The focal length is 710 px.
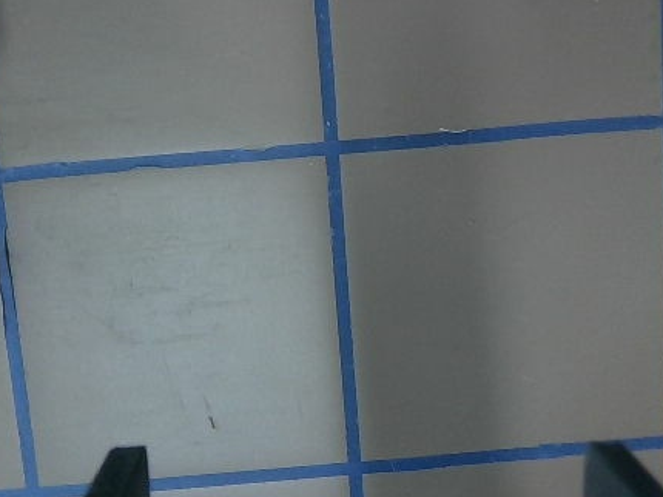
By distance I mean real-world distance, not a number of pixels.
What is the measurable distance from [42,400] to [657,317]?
45.3cm

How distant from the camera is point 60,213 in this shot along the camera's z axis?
50.0 centimetres

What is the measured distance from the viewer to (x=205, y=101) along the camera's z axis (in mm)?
490

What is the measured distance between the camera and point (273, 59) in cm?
48.7

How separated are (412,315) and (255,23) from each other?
0.235 meters

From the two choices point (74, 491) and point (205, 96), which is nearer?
point (205, 96)

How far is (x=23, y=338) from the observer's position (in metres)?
0.515

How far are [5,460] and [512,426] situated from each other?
37.6cm

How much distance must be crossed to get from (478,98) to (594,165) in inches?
3.78

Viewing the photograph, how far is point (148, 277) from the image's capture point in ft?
1.676

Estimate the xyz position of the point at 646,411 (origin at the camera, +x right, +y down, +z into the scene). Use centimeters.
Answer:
(23.3, 12.0, 54.3)

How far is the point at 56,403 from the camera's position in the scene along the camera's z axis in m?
0.525

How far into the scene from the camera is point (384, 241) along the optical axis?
513mm

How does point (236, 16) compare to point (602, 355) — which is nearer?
point (236, 16)

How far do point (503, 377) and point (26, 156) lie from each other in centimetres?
37.7

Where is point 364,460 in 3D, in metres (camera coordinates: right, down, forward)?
(0.024, 0.157, 0.542)

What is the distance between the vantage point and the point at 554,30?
0.491 meters

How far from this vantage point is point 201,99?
490mm

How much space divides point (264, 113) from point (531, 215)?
0.666 ft

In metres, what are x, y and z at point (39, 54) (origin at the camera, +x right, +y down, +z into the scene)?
(-0.203, -0.134, 0.481)
